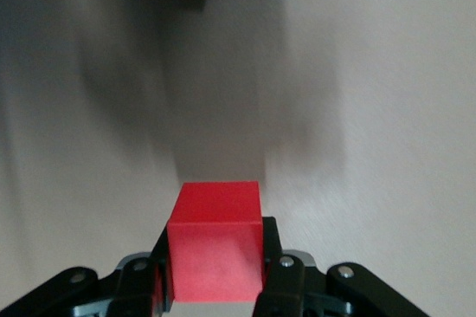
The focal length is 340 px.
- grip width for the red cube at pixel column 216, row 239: 3.4 centimeters.
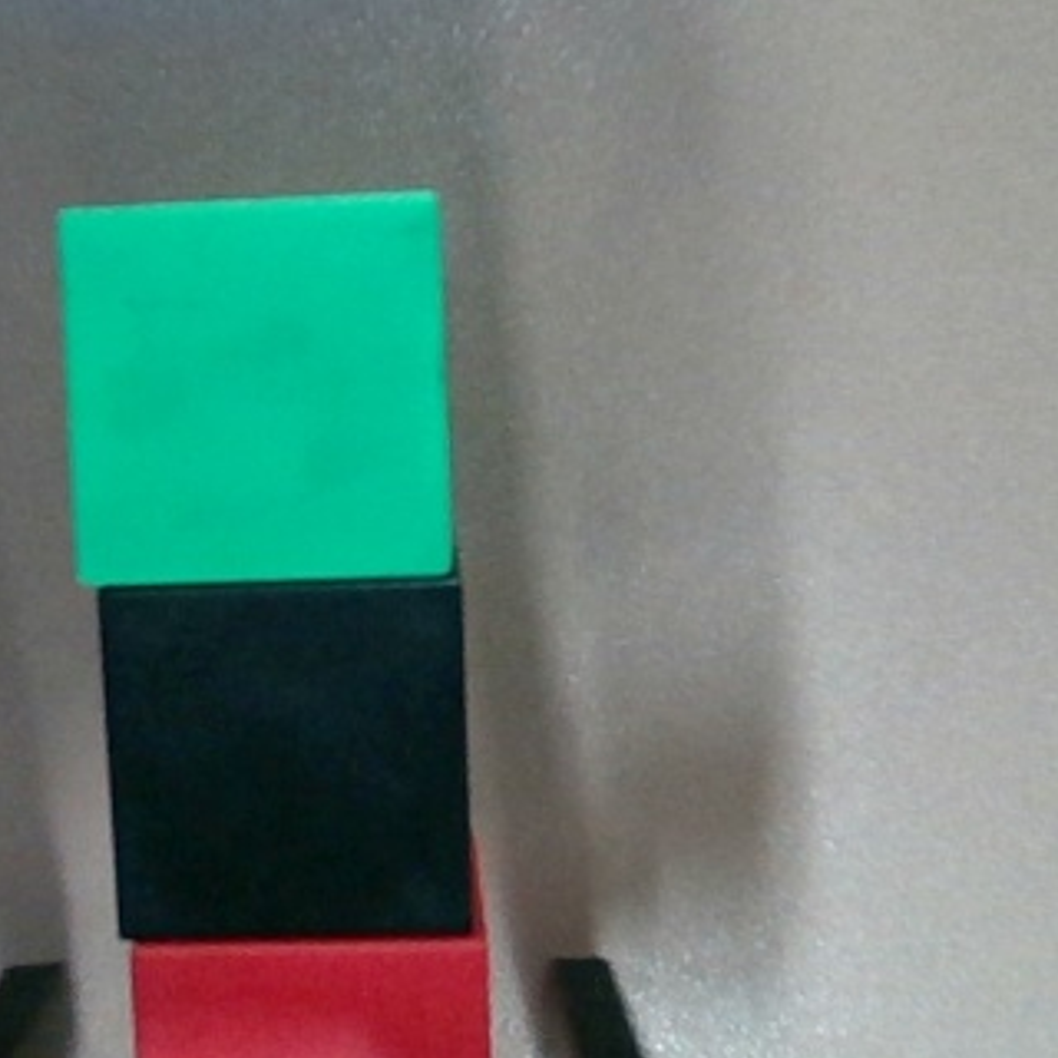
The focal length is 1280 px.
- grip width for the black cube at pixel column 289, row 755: 3.2 centimeters.
